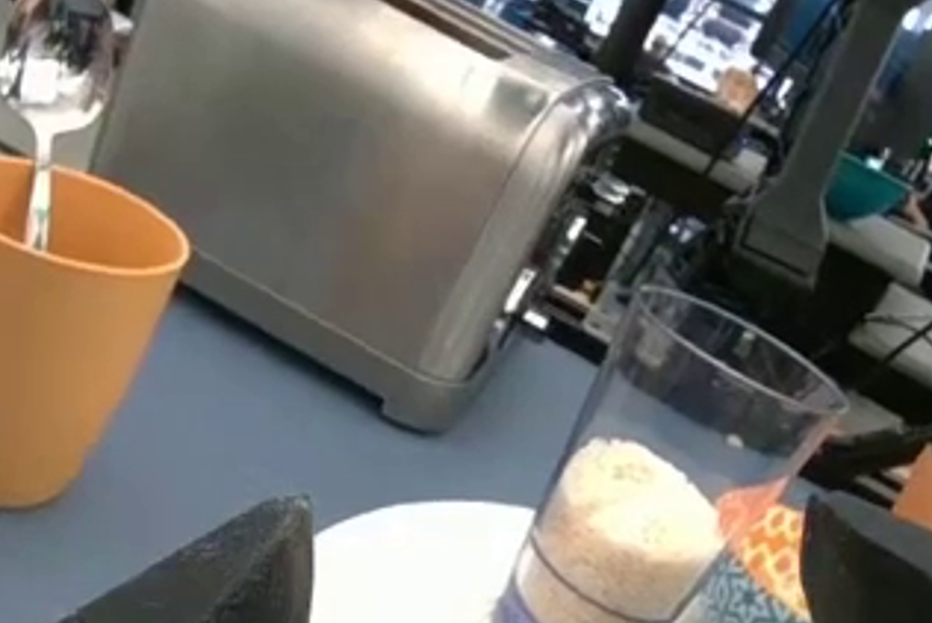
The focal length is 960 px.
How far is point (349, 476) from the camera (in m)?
0.455
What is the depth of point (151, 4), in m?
0.490
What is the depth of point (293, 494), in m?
0.423
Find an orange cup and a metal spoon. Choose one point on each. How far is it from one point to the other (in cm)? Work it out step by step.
Orange cup: at (36, 317), depth ≈ 29.8 cm
Metal spoon: at (57, 60), depth ≈ 32.9 cm
Gap across the image ≈ 9.1 cm
Depth gap = 32.9 - 29.8 = 3.1 cm
Distance = sqrt(gap across the image^2 + depth gap^2) = sqrt(9.1^2 + 3.1^2) = 9.6 cm
